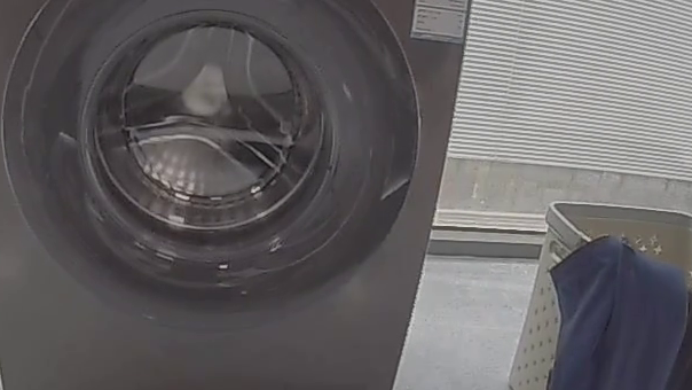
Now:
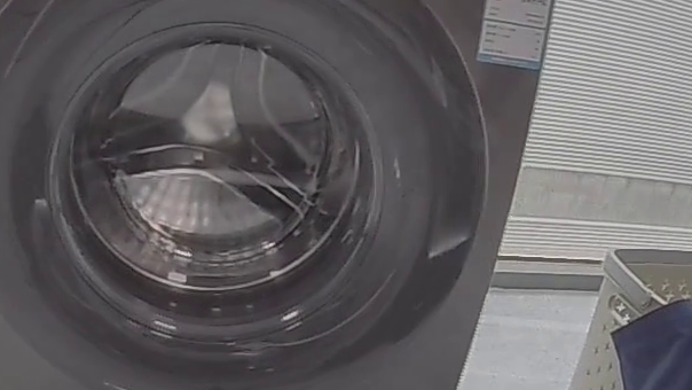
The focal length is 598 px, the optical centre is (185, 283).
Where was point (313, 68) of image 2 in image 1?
[283, 46]
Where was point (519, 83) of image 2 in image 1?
[446, 55]
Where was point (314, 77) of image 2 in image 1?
[285, 54]
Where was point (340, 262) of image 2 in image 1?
[307, 203]
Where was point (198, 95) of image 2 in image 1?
[196, 74]
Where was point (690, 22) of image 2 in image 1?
[647, 11]
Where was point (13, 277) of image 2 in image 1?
[48, 214]
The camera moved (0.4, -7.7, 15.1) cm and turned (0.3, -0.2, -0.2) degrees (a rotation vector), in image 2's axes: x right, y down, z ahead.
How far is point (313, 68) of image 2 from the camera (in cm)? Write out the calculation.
In image 1: (283, 46)
Lens distortion: too large to triangulate
Depth ≈ 49.5 cm
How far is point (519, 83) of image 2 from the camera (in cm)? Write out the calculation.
In image 1: (446, 55)
Lens distortion: too large to triangulate
Depth ≈ 48.4 cm
